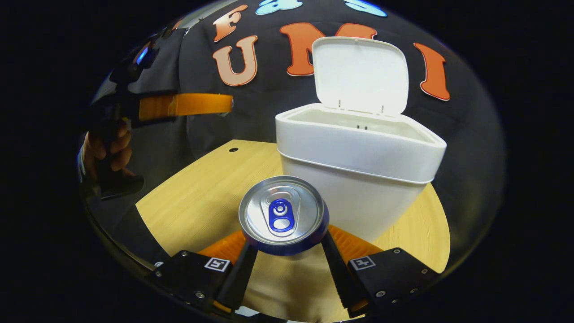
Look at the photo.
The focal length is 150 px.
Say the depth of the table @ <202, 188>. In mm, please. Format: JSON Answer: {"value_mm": 440}
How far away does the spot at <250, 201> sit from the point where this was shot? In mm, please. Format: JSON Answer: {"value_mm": 103}
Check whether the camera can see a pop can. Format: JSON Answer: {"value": true}
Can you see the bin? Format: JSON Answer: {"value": true}
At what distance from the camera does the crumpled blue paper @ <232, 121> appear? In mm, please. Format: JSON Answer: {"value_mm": null}
